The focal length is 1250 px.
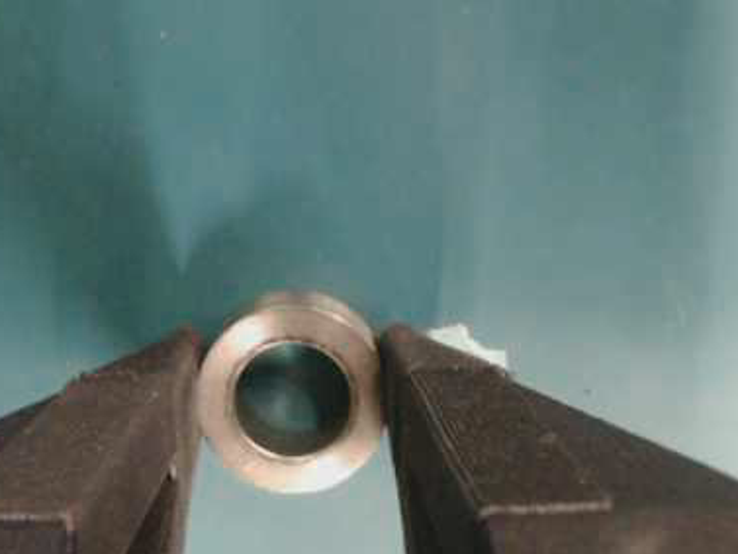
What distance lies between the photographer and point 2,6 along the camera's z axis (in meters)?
0.157

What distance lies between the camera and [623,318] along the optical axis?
0.169 m

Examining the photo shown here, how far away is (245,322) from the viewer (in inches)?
6.58

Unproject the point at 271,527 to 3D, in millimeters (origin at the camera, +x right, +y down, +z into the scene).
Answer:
(-14, 35, 173)

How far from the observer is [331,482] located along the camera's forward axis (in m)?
0.168

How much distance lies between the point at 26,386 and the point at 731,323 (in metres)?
0.096

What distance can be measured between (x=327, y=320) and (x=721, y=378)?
2.14 inches

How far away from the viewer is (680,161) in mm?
165

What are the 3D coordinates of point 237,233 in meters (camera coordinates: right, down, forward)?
(-0.017, -0.006, 0.164)

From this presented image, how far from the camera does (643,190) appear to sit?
0.543 feet

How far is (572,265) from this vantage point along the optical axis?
167 millimetres

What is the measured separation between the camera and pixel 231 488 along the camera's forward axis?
0.564ft

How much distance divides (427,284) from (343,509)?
0.034 m

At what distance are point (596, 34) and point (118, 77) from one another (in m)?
0.062

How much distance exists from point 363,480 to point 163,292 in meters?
0.038

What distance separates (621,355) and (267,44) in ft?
0.207

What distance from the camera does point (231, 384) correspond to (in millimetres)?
170

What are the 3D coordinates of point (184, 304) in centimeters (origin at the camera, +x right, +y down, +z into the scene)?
(-2.5, 0.4, 16.6)
